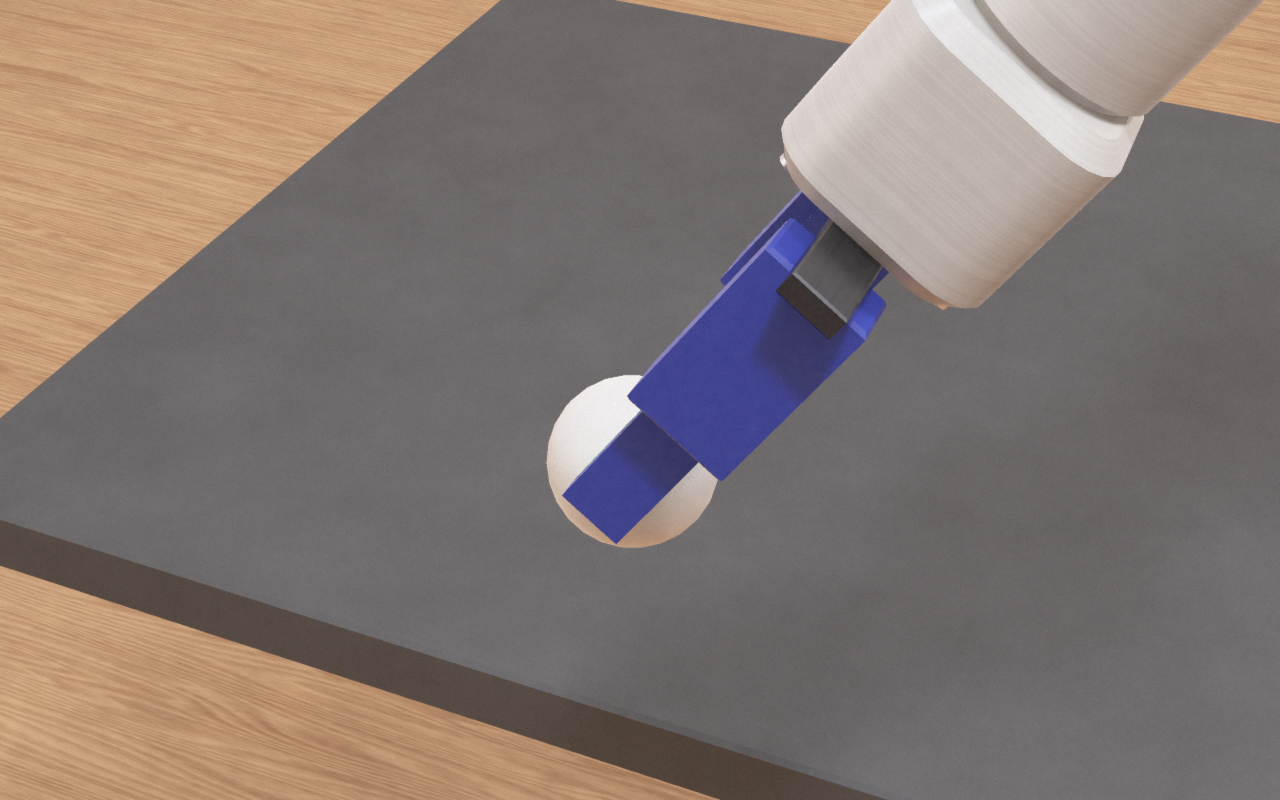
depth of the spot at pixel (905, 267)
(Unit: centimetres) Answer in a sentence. From the viewpoint of this photo, the spot at pixel (905, 267) is 42.0 centimeters away.
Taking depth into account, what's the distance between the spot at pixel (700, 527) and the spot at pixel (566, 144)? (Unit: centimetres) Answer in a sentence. The estimated distance from the spot at pixel (566, 144) to the spot at pixel (700, 527) is 32.1 centimeters.
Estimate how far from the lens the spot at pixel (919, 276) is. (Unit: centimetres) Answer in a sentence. The spot at pixel (919, 276) lies at roughly 42.0 centimeters from the camera.
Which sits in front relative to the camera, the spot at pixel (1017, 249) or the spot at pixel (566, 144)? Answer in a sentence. Comparing how far the spot at pixel (1017, 249) and the spot at pixel (566, 144) are from the camera, the nearer is the spot at pixel (1017, 249).
